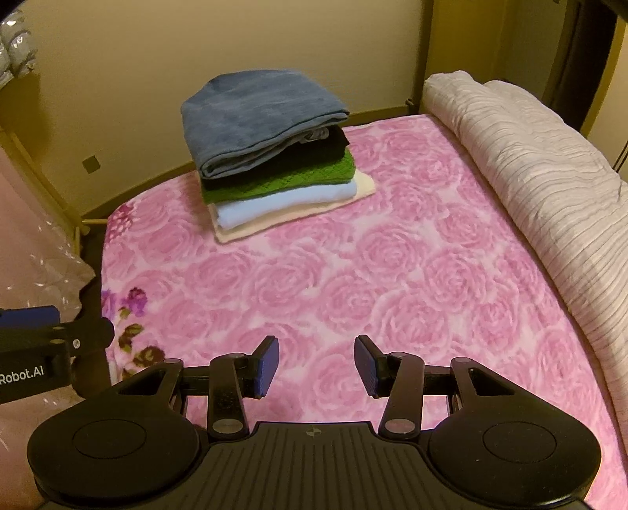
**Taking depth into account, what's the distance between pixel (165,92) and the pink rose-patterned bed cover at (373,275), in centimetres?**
140.2 centimetres.

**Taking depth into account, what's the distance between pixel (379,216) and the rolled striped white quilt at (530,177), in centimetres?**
38.5 centimetres.

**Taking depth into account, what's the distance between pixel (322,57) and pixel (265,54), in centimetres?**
35.6 centimetres.

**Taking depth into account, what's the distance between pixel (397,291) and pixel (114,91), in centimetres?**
152.4 centimetres.

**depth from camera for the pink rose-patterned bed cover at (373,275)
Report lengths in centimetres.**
52.5 centimetres.

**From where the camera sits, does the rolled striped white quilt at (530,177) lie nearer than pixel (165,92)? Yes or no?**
Yes.

